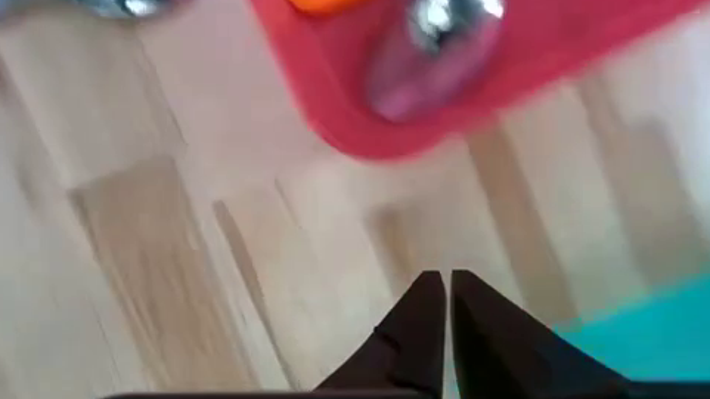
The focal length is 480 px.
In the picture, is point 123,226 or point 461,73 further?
point 123,226

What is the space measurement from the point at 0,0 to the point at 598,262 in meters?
0.228

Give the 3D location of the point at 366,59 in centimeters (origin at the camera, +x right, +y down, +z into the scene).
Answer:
(0.5, -4.8, 16.6)

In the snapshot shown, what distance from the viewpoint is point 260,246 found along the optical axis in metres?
0.175

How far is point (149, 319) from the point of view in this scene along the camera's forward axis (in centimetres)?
17.8

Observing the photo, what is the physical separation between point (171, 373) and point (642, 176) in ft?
0.619

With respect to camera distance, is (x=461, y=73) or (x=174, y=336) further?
(x=174, y=336)

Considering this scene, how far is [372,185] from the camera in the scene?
17.3 centimetres

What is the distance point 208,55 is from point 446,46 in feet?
0.268

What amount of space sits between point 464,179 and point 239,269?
88 millimetres

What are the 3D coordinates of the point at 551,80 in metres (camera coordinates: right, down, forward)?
(0.071, -0.043, 0.165)

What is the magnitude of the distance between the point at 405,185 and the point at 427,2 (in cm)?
6.2

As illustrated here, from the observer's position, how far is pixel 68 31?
17.1 centimetres

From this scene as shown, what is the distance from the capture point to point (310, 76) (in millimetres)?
169

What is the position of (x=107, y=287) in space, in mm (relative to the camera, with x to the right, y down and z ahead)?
(-88, 31, 177)

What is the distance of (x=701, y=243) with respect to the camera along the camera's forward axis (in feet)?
0.556

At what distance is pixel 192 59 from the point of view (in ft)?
0.560

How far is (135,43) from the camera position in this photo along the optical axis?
0.170 meters

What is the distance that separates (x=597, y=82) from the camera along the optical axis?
165 millimetres

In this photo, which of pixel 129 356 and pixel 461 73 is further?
pixel 129 356
